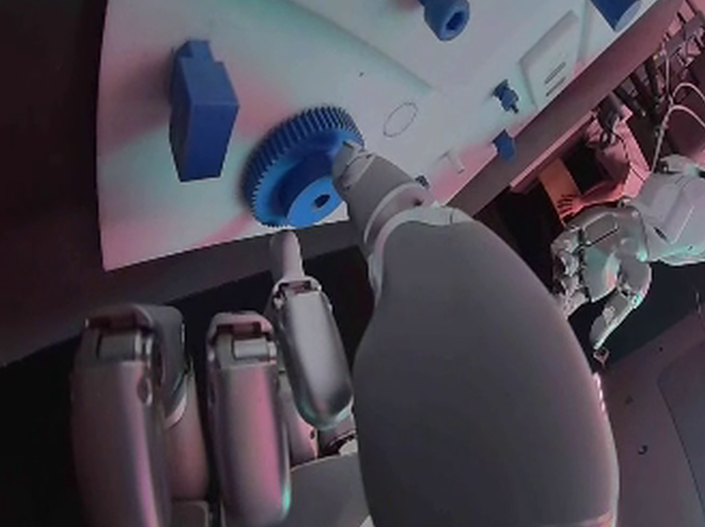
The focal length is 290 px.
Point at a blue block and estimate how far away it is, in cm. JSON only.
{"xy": [202, 108], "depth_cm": 5.4}
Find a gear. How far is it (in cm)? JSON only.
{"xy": [301, 170], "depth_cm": 11.8}
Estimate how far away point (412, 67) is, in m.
0.106
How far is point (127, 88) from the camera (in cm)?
5.6
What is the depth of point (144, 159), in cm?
7.8
